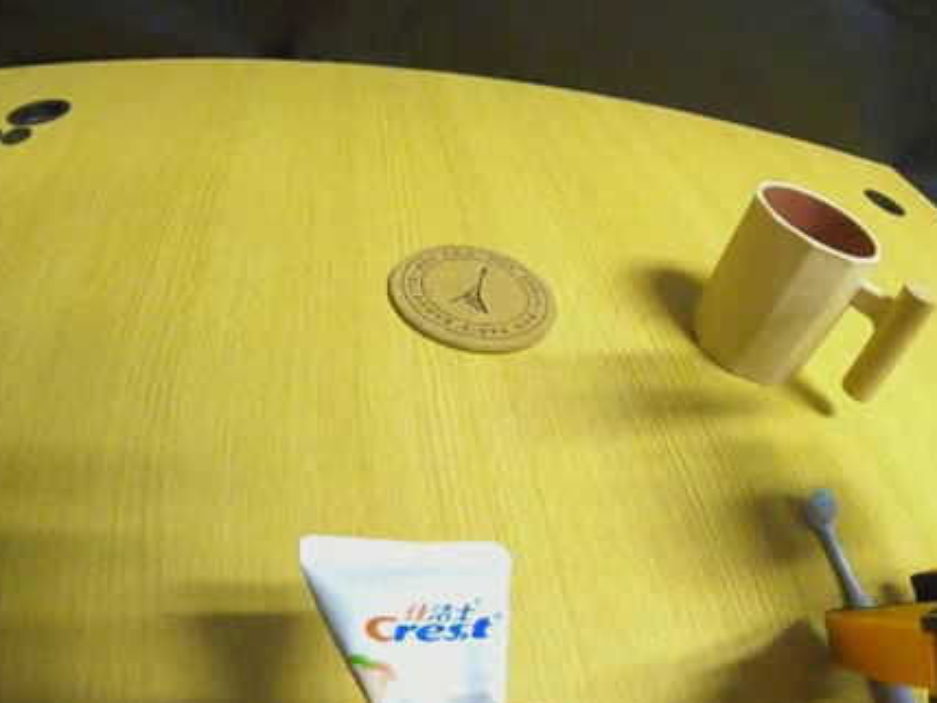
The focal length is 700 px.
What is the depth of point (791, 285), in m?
0.332
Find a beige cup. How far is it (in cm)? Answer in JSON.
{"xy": [782, 287], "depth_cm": 33.6}
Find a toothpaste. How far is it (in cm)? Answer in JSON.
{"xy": [414, 594], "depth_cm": 12.2}
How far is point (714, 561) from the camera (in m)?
0.290
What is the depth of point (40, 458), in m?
0.253
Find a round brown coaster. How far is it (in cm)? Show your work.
Location: (471, 298)
Opposite edges: (390, 275), (550, 321)
Apparent size = sqrt((550 - 390)**2 + (321 - 275)**2) = 166 px
Physical size ~ 9.3 cm
Distance from the camera = focal length * physical size / apparent size = 700 * 9.3 / 166 = 39.2 cm
